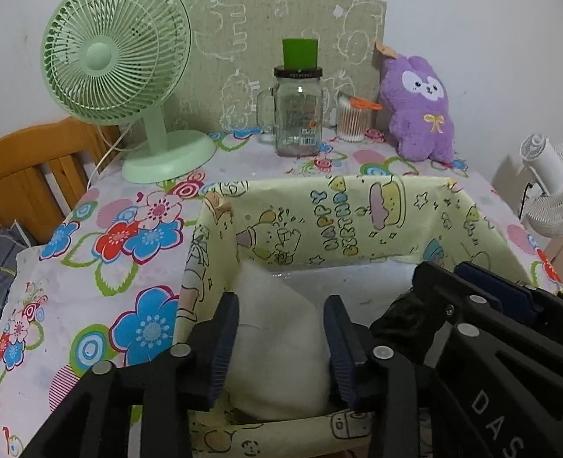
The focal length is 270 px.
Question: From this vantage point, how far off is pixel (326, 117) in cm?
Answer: about 50.6 cm

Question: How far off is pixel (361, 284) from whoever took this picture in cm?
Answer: about 22.0 cm

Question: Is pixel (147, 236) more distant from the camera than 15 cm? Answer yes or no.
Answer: yes

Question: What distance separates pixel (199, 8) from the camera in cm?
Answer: about 34.8 cm

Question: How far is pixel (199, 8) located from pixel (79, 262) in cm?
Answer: about 45.6 cm

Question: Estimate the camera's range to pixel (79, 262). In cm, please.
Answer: about 25.3 cm

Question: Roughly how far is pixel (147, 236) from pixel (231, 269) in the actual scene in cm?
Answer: about 16.2 cm

